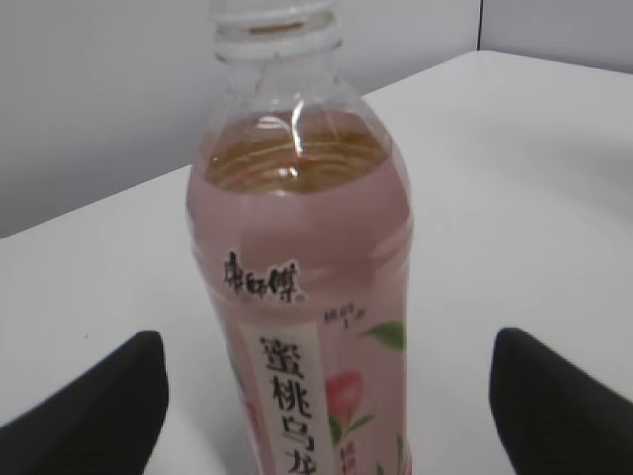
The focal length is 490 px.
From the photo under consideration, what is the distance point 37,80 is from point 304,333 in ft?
1.559

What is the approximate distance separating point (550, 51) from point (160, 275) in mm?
602

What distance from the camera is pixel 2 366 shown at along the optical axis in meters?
0.296

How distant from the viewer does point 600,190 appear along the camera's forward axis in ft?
1.285

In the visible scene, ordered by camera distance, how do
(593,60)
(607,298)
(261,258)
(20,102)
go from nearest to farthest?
(261,258)
(607,298)
(20,102)
(593,60)

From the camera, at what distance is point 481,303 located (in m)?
0.301

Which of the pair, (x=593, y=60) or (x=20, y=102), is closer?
(x=20, y=102)

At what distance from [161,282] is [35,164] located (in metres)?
0.261

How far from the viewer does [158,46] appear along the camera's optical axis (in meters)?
0.534

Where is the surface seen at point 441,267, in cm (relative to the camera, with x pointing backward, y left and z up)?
(-33.2, -8.5, -3.2)

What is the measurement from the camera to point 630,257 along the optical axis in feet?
1.058

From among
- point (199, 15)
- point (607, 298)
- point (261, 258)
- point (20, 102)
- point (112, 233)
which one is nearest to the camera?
point (261, 258)

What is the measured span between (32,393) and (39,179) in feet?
1.003

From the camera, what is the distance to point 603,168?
0.418 metres

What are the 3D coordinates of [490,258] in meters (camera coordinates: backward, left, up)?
(-0.335, -0.119, -0.026)

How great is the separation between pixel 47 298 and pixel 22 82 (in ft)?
0.796

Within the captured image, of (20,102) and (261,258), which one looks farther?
(20,102)

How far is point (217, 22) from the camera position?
577 millimetres

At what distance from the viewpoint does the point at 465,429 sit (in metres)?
0.233

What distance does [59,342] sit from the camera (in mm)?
308

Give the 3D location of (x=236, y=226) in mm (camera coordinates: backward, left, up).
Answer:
(-110, 18, -1)

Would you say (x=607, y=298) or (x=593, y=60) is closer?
(x=607, y=298)

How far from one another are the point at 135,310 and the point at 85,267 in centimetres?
7.6
